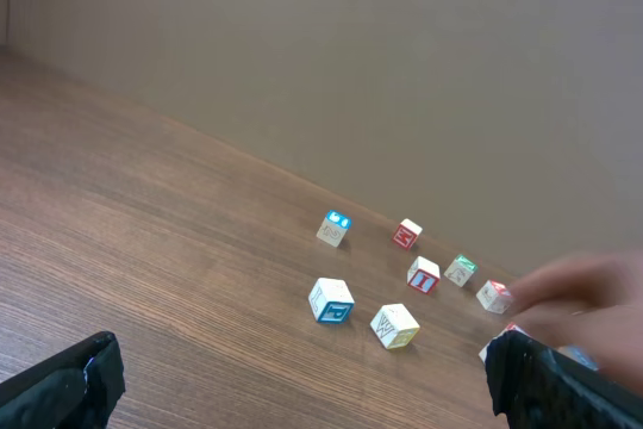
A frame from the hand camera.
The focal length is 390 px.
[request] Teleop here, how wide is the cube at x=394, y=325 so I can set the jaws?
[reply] About 37 mm
